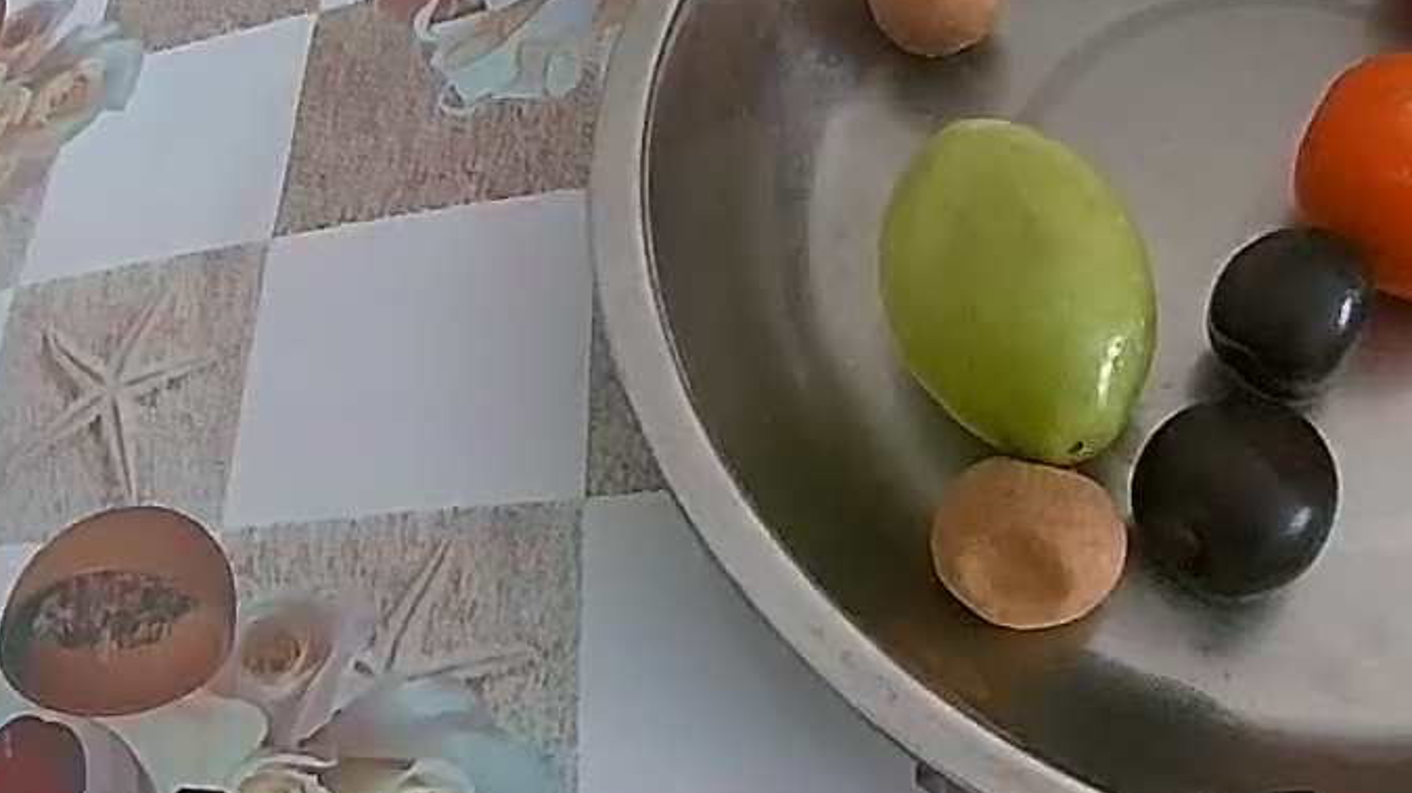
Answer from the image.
The green mango-shaped fruit near [1015, 268] is roughly 1.5 in across.
The width of the small brown ball near [1028, 540] is 1.0 in.
